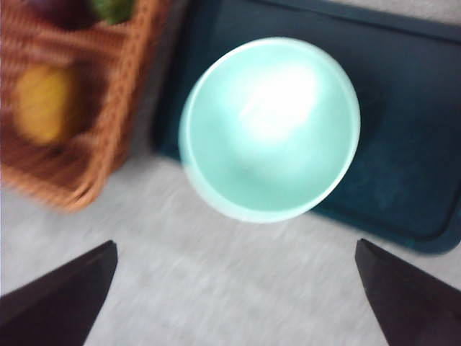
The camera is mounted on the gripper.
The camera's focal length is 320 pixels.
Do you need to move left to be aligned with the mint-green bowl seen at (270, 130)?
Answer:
no
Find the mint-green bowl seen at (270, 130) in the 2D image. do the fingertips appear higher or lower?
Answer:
lower
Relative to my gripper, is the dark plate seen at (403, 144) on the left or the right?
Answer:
right
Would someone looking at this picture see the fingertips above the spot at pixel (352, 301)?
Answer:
yes
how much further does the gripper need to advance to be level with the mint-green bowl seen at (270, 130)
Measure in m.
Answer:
approx. 0.164 m
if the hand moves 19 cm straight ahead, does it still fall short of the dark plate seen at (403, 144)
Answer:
no
